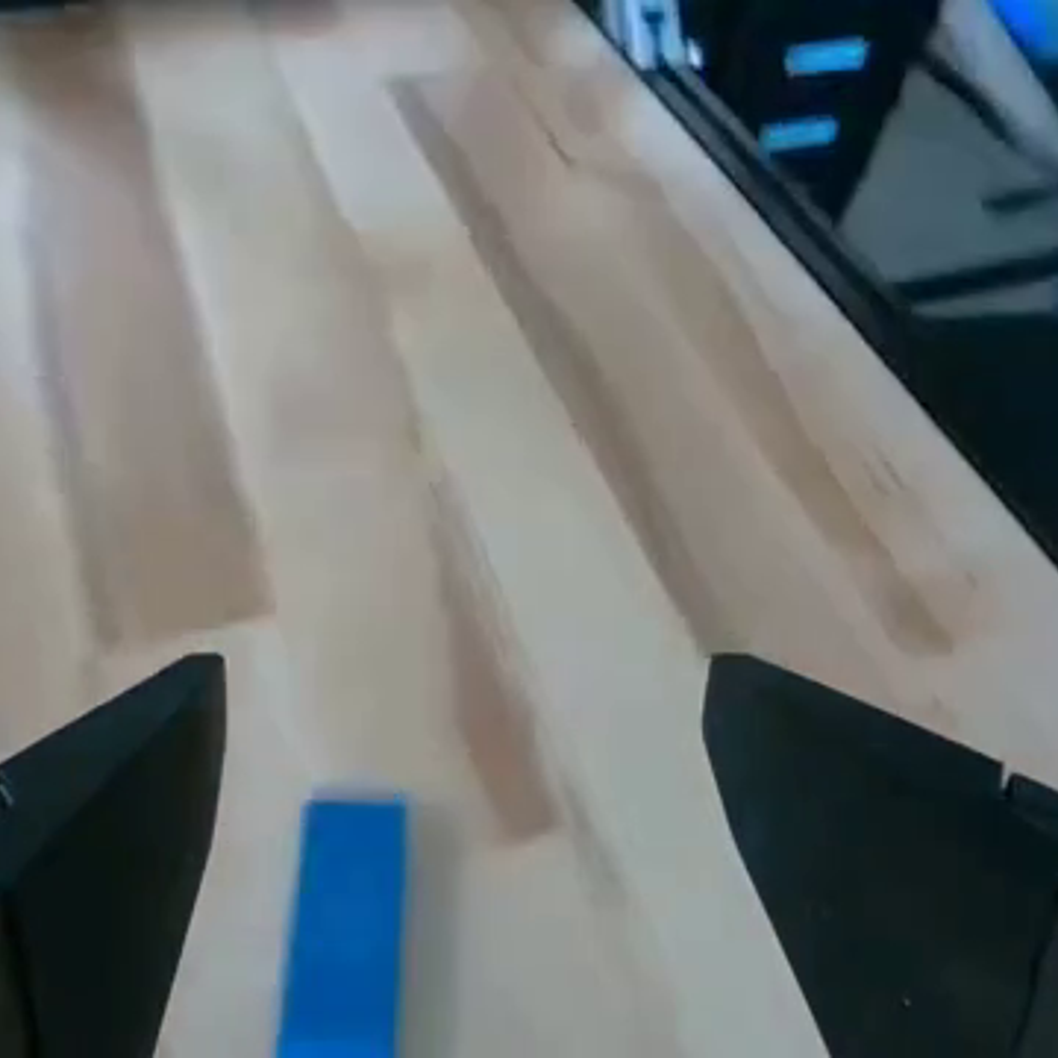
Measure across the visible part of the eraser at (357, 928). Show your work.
True span ≈ 2.0 cm
Endpoints: (293, 924), (405, 931)
Span in pixels = √((405 − 293)² + (931 − 924)²) = 112 px
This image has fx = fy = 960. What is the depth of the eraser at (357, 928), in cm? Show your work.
Depth = focal length × true span ÷ span in pixels = 960 × 2.0 ÷ 112 = 17.1 cm
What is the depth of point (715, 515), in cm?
23.9
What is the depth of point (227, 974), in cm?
17.4
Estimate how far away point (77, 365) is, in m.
0.266
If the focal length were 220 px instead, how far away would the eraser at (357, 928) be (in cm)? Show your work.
Depth = focal length × true span ÷ span in pixels = 220 × 2.0 ÷ 112 = 3.9 cm
